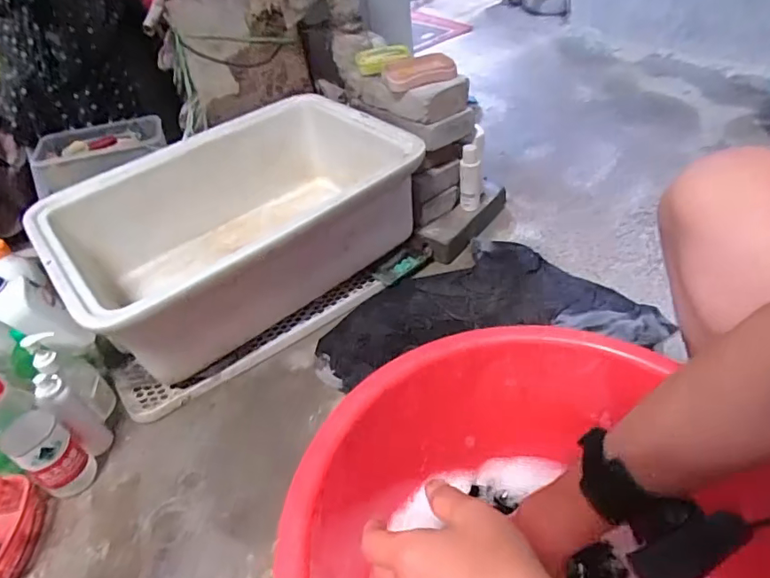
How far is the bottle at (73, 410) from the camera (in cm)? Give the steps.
Edge pixels: (35, 377), (110, 449)
Physical size ≈ 14.2 cm
Apparent size = √((110 - 35)² + (449 - 377)²) = 104 px
Focal length ≈ 510 px
Depth = focal length × physical size / apparent size = 510 × 14.2 / 104 = 69.6 cm
